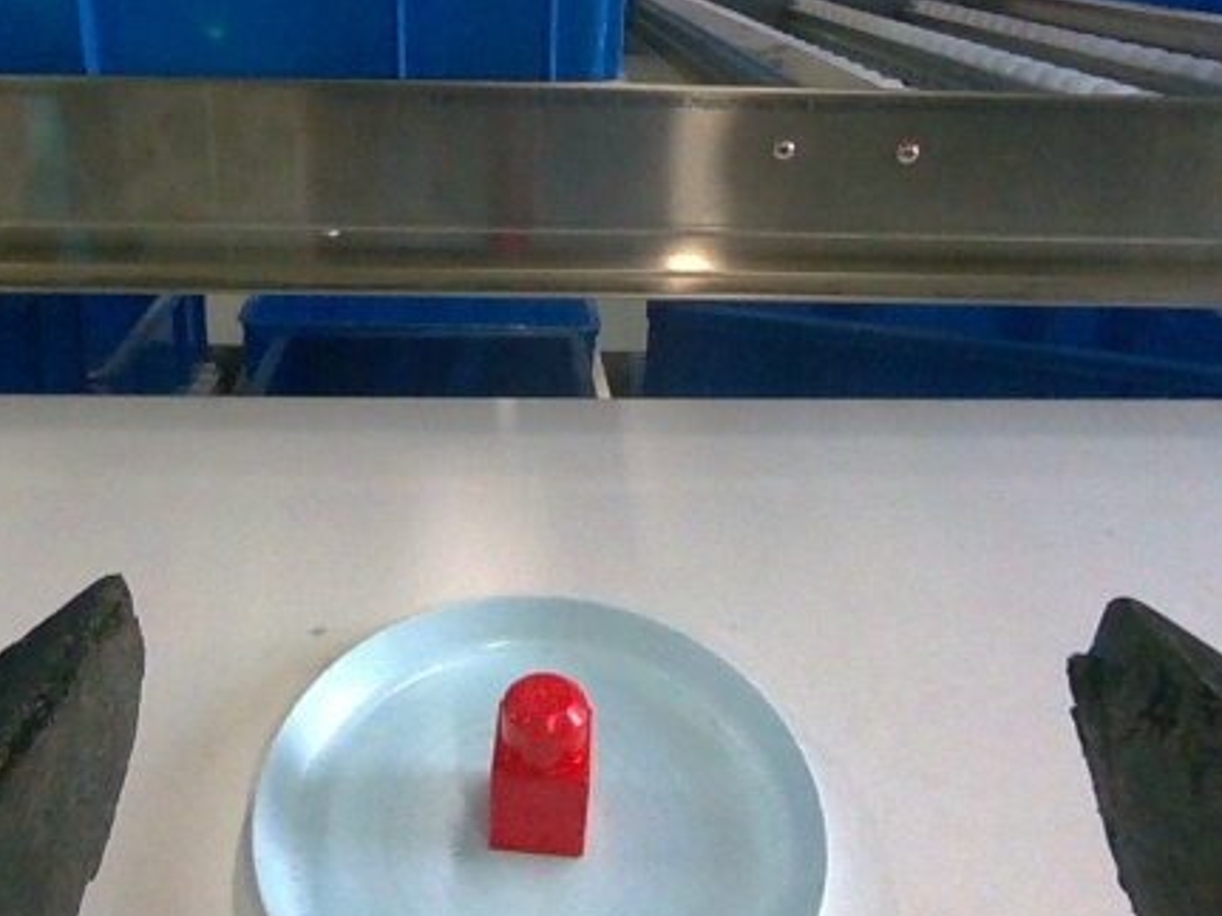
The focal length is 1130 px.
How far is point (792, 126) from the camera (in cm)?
49.8
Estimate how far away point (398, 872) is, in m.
0.353
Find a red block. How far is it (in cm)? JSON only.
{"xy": [542, 761], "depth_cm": 34.2}
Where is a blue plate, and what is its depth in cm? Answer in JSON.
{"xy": [378, 798], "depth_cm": 37.5}
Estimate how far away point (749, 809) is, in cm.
37.5
